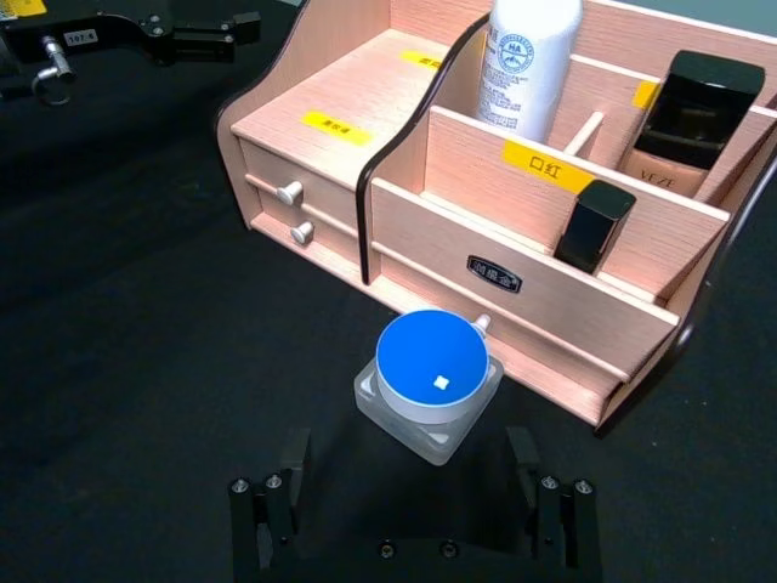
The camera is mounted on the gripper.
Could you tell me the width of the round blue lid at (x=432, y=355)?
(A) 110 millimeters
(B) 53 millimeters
B
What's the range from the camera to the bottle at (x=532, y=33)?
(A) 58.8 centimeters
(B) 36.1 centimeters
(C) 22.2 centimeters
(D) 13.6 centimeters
C
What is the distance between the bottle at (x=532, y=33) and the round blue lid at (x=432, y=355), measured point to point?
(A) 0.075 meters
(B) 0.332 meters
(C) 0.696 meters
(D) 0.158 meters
D
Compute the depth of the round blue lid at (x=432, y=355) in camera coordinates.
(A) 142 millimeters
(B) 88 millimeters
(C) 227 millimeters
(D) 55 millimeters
C
